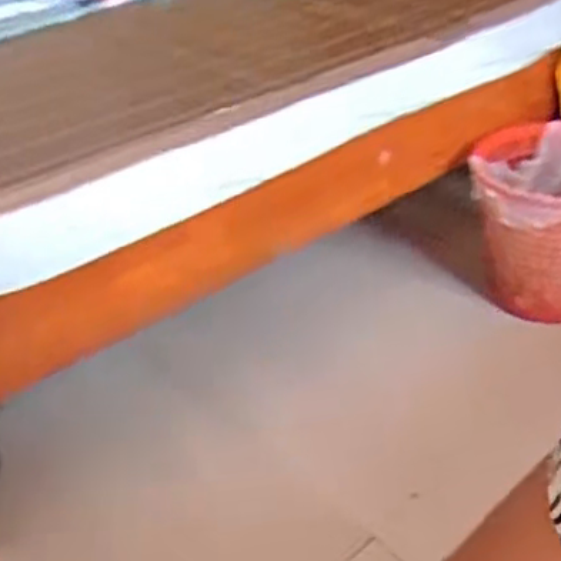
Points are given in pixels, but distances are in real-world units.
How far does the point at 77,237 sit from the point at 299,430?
0.547m

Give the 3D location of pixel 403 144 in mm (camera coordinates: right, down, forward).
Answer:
(194, -214, 1352)

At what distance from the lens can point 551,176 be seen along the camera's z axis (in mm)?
1501

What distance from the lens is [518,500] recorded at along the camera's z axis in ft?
1.194

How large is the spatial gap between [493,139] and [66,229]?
78.2 cm

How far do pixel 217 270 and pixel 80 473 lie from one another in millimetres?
397

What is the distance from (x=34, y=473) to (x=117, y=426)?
5.68 inches

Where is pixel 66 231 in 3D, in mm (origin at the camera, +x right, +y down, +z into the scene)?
(-261, -59, 1071)

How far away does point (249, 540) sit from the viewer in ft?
4.481

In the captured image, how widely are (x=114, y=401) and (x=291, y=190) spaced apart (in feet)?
1.472

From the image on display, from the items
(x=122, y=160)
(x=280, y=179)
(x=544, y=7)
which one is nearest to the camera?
(x=122, y=160)

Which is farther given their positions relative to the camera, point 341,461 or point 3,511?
point 341,461

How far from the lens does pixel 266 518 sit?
1387 millimetres

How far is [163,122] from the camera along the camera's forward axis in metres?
1.220

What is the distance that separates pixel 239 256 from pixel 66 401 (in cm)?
36.8

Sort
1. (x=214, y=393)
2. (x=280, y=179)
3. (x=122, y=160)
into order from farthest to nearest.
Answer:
1. (x=214, y=393)
2. (x=280, y=179)
3. (x=122, y=160)

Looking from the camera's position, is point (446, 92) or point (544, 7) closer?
point (446, 92)

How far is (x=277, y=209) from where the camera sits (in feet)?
4.030

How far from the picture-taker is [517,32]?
5.170ft

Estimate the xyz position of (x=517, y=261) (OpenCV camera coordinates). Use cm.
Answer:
(39.3, -3.1, 140.3)

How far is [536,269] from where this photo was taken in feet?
4.623

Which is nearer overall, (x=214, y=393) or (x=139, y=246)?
(x=139, y=246)

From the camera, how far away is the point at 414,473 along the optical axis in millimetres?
1428
